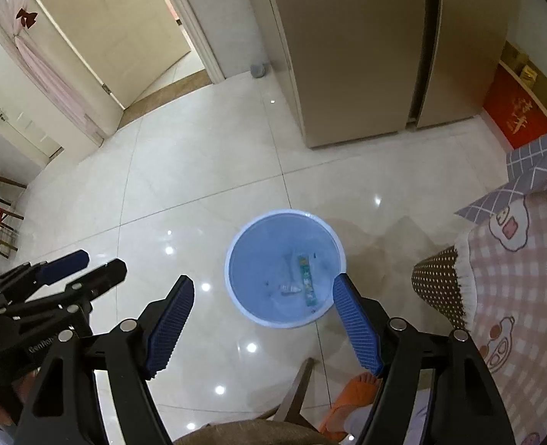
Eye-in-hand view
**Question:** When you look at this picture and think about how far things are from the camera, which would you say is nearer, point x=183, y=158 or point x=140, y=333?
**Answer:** It's point x=140, y=333.

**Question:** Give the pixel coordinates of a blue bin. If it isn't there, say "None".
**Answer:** x=284, y=268

